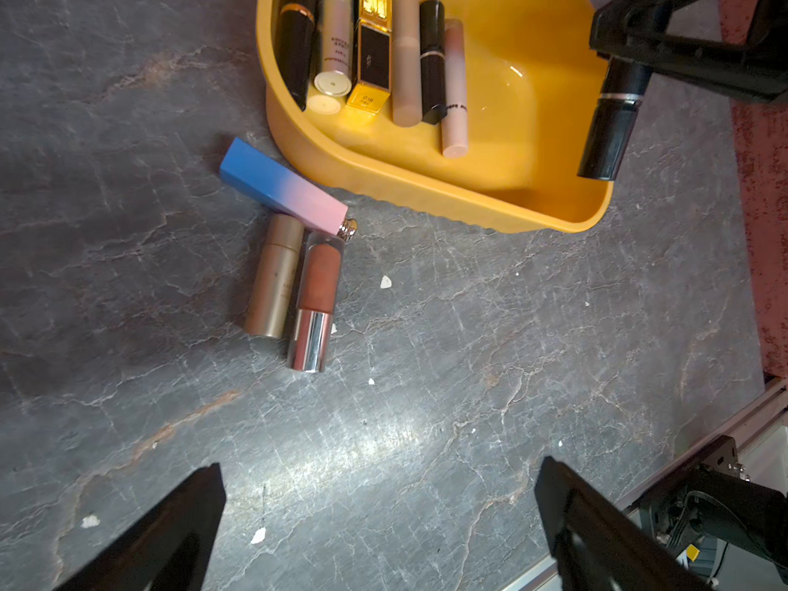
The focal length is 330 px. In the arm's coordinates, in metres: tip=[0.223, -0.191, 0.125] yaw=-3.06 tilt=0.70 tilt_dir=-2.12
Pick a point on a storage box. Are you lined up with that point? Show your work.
Storage box: at (422, 190)
Going straight down, the gripper lands at: (294, 396)
Error right in the picture: about 0.052 m
Error up in the picture: about 0.107 m
Picture right, in the arm's axes = (cos(yaw), sin(yaw)) = (cos(-3.06), sin(-3.06)) = (-0.997, -0.082)
Picture up, in the arm's axes = (-sin(yaw), cos(yaw)) = (0.082, -0.997)
Move = error right * picture right + error up * picture up = 0.052 * (-0.997, -0.082) + 0.107 * (0.082, -0.997) = (-0.043, -0.111) m
Goal = tip + move = (0.223, -0.191) + (-0.043, -0.111) = (0.180, -0.302) m
Distance to move = sqrt((-0.043)^2 + (-0.111)^2) = 0.119 m
Lined up (within 0.02 m)? 0.119 >= 0.02, so no
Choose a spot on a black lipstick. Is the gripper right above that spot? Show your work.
Black lipstick: at (609, 129)
Going straight down, the gripper lands at: (294, 396)
Error right in the picture: about 0.144 m
Error up in the picture: about 0.139 m
Picture right, in the arm's axes = (cos(yaw), sin(yaw)) = (cos(-3.06), sin(-3.06)) = (-0.997, -0.082)
Picture up, in the arm's axes = (-sin(yaw), cos(yaw)) = (0.082, -0.997)
Move = error right * picture right + error up * picture up = 0.144 * (-0.997, -0.082) + 0.139 * (0.082, -0.997) = (-0.132, -0.150) m
Goal = tip + move = (0.223, -0.191) + (-0.132, -0.150) = (0.091, -0.341) m
Distance to move = sqrt((-0.132)^2 + (-0.150)^2) = 0.200 m
Lined up (within 0.02 m)? 0.200 >= 0.02, so no
